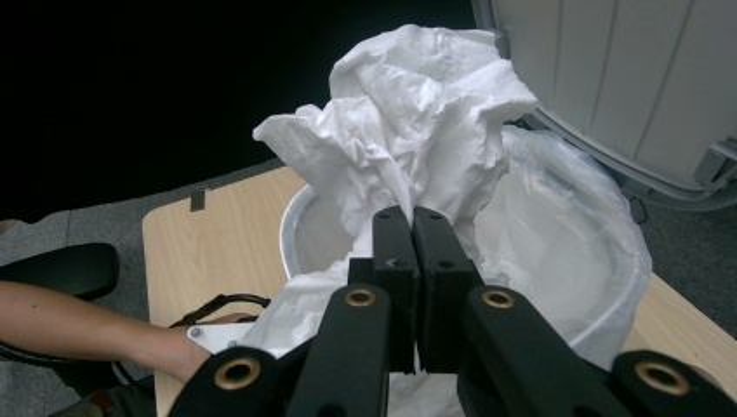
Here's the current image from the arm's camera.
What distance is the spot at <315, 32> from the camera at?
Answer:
102.2 centimetres.
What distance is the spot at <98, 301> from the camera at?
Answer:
124.6 centimetres.
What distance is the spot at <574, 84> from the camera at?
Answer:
23.4 centimetres.
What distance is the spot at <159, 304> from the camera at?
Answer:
48.0 centimetres.
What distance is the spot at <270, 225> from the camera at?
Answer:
56.6 centimetres.
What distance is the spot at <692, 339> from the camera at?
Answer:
42.0 centimetres.
